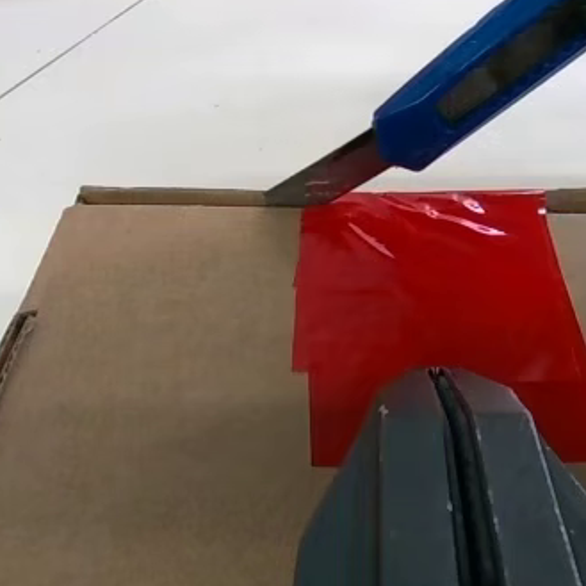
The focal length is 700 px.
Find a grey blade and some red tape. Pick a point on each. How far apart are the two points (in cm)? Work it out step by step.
Grey blade: at (351, 164), depth ≈ 13.2 cm
Red tape: at (412, 280), depth ≈ 12.4 cm
Difference across the image ≈ 2.5 cm
Depth difference = 13.2 − 12.4 = 0.8 cm
Straight-line distance = √(difference across the image² + depth difference²) = √(2.5² + 0.8²) = 2.6 cm
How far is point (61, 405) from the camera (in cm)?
10.7
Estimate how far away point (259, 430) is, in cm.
10.5
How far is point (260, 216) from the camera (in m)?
0.133
